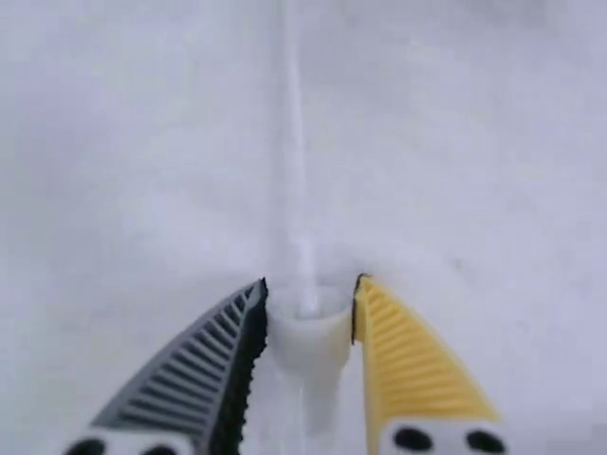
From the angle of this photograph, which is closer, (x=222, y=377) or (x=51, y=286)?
(x=222, y=377)

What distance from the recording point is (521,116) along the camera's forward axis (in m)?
0.131

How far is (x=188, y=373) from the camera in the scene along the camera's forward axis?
0.308 feet

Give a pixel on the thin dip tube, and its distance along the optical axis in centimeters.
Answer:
(295, 142), 14.1 centimeters

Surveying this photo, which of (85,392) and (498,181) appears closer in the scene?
(498,181)

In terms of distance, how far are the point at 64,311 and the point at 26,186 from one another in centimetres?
5.2

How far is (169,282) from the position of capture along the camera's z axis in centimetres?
16.4

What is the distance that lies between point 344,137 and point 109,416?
0.100 meters

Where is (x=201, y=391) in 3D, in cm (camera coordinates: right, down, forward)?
(-2.2, 3.4, 9.0)

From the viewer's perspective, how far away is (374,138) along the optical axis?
138mm

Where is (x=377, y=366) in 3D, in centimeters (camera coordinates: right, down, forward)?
(1.6, 3.1, 9.8)

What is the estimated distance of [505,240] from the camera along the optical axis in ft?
0.470

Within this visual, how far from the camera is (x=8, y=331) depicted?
18.2 cm

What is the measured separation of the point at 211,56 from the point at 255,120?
2.4 centimetres

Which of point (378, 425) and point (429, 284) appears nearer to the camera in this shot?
point (378, 425)

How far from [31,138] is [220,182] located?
68 mm

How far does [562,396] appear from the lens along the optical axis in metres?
0.161

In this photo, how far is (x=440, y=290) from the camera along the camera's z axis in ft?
0.500
